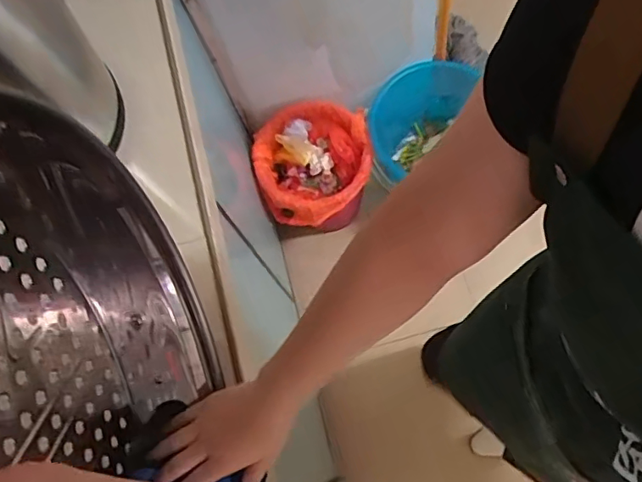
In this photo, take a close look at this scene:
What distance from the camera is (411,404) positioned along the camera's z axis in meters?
1.283

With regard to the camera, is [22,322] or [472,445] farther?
[472,445]

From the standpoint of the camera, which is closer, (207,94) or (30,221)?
(30,221)

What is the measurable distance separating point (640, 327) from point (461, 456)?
3.794ft

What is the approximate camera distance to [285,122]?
1317 millimetres

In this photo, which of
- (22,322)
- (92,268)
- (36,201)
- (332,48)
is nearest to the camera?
(22,322)

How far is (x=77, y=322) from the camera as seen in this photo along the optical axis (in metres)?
0.517

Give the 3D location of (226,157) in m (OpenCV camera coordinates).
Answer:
(-0.208, -0.184, 1.291)

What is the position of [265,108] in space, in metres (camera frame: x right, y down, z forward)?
(-0.128, -0.319, 1.396)

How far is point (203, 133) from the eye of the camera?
1.227 metres

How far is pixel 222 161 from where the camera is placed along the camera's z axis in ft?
4.217

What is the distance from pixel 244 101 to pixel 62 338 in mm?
956

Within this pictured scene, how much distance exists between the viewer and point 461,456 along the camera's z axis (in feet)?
4.193

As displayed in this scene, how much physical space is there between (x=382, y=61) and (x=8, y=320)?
3.158 ft

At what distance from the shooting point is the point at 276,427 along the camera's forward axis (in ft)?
1.663

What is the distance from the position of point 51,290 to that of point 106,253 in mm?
83

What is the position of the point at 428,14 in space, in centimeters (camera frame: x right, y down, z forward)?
(23.0, -47.2, 118.6)

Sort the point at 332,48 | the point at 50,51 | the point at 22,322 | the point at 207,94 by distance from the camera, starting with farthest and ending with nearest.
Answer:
the point at 207,94 → the point at 332,48 → the point at 50,51 → the point at 22,322

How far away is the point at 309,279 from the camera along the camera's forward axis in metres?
1.622

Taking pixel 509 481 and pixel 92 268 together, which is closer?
pixel 92 268

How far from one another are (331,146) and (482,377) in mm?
751

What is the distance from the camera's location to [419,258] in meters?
0.422

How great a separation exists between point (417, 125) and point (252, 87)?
1.437ft
